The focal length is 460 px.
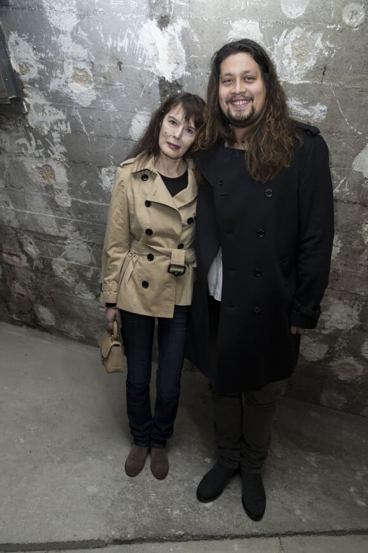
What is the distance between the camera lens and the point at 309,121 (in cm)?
214

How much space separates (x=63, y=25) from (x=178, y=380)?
6.14 ft

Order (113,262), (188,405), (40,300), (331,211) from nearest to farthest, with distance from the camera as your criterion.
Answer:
1. (331,211)
2. (113,262)
3. (188,405)
4. (40,300)

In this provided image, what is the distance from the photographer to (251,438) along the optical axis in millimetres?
2078

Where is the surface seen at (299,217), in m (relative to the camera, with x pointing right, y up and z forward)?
(0.43, 0.22, 1.73)

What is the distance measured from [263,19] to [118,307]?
4.65 feet

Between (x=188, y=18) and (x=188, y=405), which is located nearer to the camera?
(x=188, y=18)

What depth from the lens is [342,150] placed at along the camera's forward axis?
2.14 metres

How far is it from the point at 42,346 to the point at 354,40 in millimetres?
2659

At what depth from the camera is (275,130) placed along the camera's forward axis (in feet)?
5.49

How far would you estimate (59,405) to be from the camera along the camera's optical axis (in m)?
2.73

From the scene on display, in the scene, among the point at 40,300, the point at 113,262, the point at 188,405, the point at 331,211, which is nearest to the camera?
the point at 331,211

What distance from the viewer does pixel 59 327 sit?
3.34 metres

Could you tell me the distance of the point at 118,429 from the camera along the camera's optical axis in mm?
2568

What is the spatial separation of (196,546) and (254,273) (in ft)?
3.97

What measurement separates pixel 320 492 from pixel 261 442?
1.52 ft

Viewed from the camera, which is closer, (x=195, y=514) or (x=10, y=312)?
(x=195, y=514)

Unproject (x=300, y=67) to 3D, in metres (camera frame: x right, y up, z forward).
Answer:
(0.52, 0.93, 2.04)

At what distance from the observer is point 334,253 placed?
7.80 feet

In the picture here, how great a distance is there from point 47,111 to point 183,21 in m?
0.93

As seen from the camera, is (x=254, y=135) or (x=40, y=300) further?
(x=40, y=300)

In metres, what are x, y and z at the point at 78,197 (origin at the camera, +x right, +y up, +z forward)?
(-0.64, 0.48, 2.79)

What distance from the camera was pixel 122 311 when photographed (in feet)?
6.80
